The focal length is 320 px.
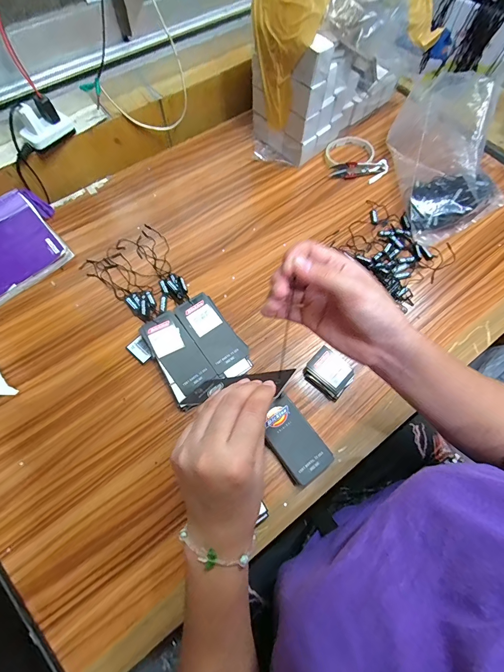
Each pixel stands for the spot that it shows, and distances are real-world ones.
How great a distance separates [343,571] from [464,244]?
0.51m

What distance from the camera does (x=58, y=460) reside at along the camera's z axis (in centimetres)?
39.5

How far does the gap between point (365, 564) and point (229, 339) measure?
11.21 inches

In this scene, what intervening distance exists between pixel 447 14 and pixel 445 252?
0.44 metres

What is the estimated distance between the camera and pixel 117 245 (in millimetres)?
517

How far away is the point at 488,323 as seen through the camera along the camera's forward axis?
0.47 metres

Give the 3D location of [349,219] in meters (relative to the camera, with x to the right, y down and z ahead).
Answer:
(0.164, -0.197, 0.545)

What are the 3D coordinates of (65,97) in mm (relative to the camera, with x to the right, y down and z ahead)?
(-302, -387, 525)

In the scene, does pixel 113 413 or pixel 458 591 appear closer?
pixel 458 591

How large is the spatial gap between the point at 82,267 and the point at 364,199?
0.48 metres

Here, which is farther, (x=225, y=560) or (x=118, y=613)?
(x=118, y=613)

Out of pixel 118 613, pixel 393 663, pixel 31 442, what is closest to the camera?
pixel 393 663

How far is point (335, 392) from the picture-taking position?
41.8 cm

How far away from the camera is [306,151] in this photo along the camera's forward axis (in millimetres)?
576

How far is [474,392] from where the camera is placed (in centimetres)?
29.4

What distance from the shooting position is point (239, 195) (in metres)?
0.57

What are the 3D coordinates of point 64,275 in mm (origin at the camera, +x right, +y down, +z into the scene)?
(-285, -93, 494)

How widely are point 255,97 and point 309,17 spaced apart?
0.15 metres

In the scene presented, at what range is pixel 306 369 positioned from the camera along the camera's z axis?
1.415ft

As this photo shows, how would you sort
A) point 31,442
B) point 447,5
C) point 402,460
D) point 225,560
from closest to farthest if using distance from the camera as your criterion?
point 225,560
point 31,442
point 402,460
point 447,5

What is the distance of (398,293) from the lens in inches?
19.08

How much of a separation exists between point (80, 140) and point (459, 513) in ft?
2.23

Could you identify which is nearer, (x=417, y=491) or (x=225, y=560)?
(x=225, y=560)
